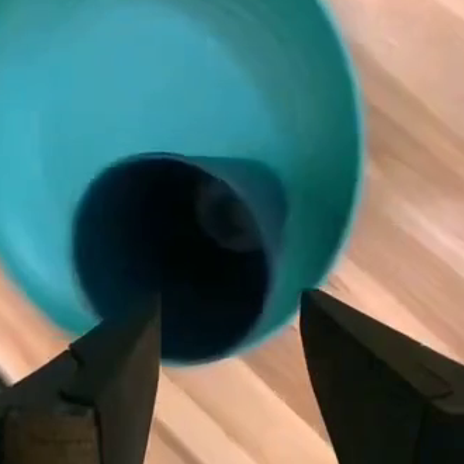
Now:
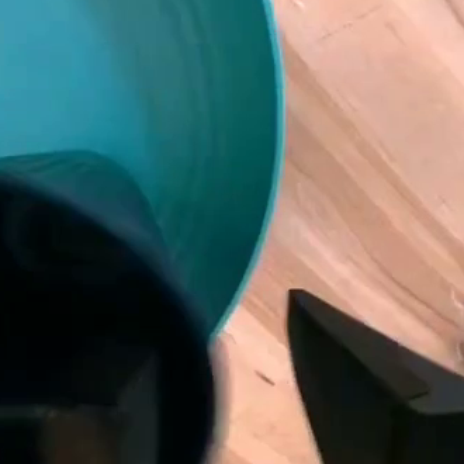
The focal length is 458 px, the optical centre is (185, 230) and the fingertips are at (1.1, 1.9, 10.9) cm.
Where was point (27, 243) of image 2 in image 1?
[209, 219]
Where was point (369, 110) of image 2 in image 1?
[458, 111]
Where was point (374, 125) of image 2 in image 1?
out of view
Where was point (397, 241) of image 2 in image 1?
out of view
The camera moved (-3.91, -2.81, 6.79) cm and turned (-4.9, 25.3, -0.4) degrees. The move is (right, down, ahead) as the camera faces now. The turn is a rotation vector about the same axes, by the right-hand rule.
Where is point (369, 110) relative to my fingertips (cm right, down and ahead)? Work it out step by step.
In image 1: (458, 111)
Lens distortion: small
Corrected for the turn = (458, 111) rotated by (4.9, -25.3, 0.4) degrees = (233, 89)
Disparity in x = 233 − 369 = -136 px
Pixels from centre = 233 − 185 = 48 px
Depth = (focal length × move right − pixels from centre × move ahead) / disparity = (458 × (-3.91) − 48 × 6.79) / (-136) = (-1790.78 − 325.92) / (-136) = -2116.7 / (-136) = 15.6 cm
Right of the camera = (x − centre x) × depth / focal length = (369 − 185) × 15.6 / 458 = 6.3 cm
Down from the camera = (y − centre y) × depth / focal length = (110 − 230) × 15.6 / 458 = -4.1 cm
From the fingertips = (right, down, depth) − fingertips = (6.3, -4.1, 15.6) − (1.1, 1.9, 10.9) = (5.2, -6.0, 4.7) cm
Between the fingers? no
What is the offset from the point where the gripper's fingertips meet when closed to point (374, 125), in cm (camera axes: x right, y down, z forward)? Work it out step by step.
In image 1: out of view, so can't triangulate
Depth by eye ≈ 16.0 cm
Right of the camera = (x − centre x) × depth / focal length = (374 − 185) × 16.0 / 458 = 6.6 cm
Down from the camera = (y − centre y) × depth / focal length = (125 − 230) × 16.0 / 458 = -3.7 cm
From the fingertips = (right, down, depth) − fingertips = (6.6, -3.7, 16.0) − (1.1, 1.9, 10.9) = (5.5, -5.6, 5.1) cm
Between the fingers? no
